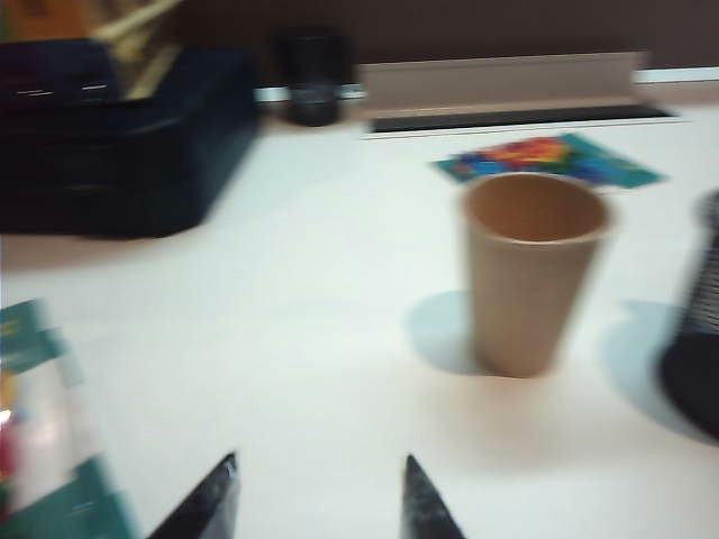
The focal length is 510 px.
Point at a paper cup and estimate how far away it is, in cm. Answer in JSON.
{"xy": [530, 270], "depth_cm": 23.0}
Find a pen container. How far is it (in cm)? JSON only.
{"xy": [698, 336], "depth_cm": 24.4}
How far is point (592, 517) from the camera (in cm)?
21.6
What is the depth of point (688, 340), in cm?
25.3
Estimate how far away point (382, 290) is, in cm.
34.8
